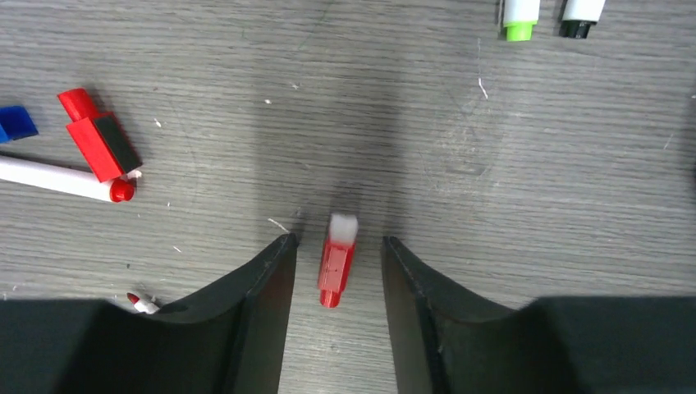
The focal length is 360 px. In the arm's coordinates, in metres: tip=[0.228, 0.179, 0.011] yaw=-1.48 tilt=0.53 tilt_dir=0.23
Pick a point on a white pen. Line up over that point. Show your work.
White pen: pixel (586, 18)
Spot straight below the gripper: (336, 244)
Gap right in the image ~ 0.078 m
Gap up in the image ~ 0.083 m
Image right, in the arm's axes = (cos(yaw), sin(yaw)) = (cos(-1.48), sin(-1.48)) = (0.091, -0.996)
Image up, in the arm's axes = (-sin(yaw), cos(yaw)) = (0.996, 0.091)
Move = gap right * image right + gap up * image up = 0.078 * (0.091, -0.996) + 0.083 * (0.996, 0.091) = (0.090, -0.070) m
New position = tip + move = (0.228, 0.179) + (0.090, -0.070) = (0.318, 0.109) m
Length of the move = sqrt(0.090**2 + (-0.070)**2) = 0.114 m
Lined up already (within 0.02 m)? 0.114 >= 0.02, so no
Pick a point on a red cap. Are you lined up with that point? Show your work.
Red cap: pixel (75, 100)
Spot straight below the gripper: (336, 244)
Gap right in the image ~ -0.092 m
Gap up in the image ~ 0.060 m
Image right, in the arm's axes = (cos(yaw), sin(yaw)) = (cos(-1.48), sin(-1.48)) = (0.091, -0.996)
Image up, in the arm's axes = (-sin(yaw), cos(yaw)) = (0.996, 0.091)
Move = gap right * image right + gap up * image up = -0.092 * (0.091, -0.996) + 0.060 * (0.996, 0.091) = (0.051, 0.097) m
New position = tip + move = (0.228, 0.179) + (0.051, 0.097) = (0.279, 0.276) m
Length of the move = sqrt(0.051**2 + 0.097**2) = 0.110 m
Lined up (within 0.02 m)? 0.110 >= 0.02, so no
